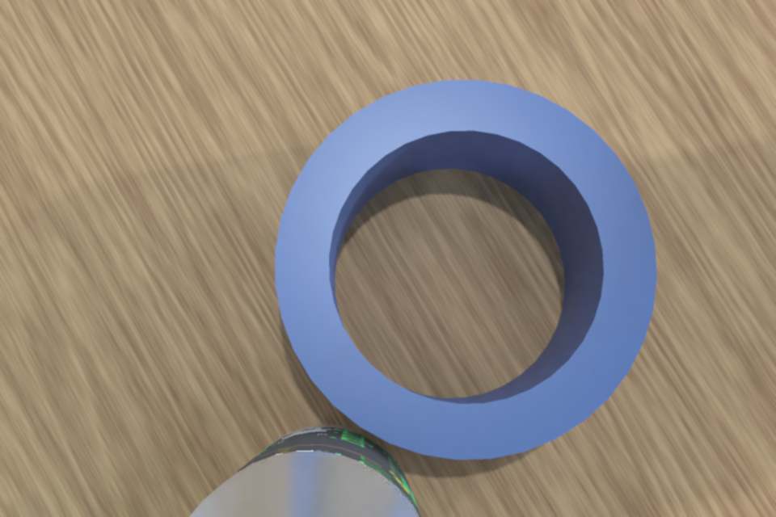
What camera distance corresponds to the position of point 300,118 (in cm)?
29.5

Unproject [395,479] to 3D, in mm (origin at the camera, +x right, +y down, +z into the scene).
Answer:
(2, 52, 206)

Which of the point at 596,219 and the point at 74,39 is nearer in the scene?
the point at 596,219

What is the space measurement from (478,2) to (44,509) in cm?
21.9

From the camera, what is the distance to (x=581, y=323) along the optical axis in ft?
0.835

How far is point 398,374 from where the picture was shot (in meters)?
0.286

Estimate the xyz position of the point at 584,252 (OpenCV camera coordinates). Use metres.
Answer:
(0.059, -0.002, 0.262)

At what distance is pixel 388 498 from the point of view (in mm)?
175

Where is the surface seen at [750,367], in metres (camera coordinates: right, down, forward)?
(0.119, 0.036, 0.289)

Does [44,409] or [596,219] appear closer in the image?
[596,219]

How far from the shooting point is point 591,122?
0.977 ft

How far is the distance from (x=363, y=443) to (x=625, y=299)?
82mm

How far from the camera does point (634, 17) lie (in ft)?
0.994

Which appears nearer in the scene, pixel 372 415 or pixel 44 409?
pixel 372 415

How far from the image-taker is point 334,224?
243mm

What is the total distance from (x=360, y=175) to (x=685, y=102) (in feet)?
0.413

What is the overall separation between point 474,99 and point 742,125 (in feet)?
0.357

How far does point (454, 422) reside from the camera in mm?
237

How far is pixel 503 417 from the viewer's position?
0.779 feet

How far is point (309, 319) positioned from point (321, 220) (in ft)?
0.090

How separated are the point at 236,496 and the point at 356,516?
2.4cm
